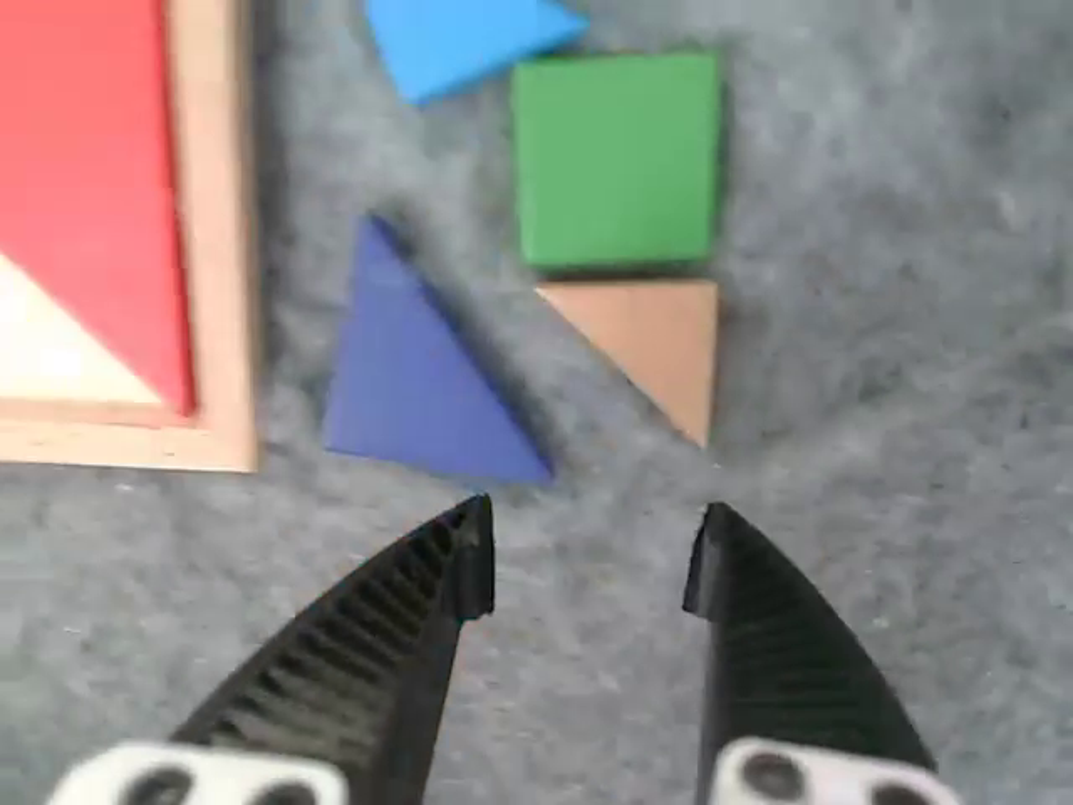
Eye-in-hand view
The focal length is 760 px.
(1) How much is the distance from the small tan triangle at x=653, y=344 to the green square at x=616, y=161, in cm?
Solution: 3.5 centimeters
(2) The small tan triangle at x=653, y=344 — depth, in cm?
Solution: 14.5 centimeters
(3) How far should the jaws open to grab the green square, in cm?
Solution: 3.5 centimeters
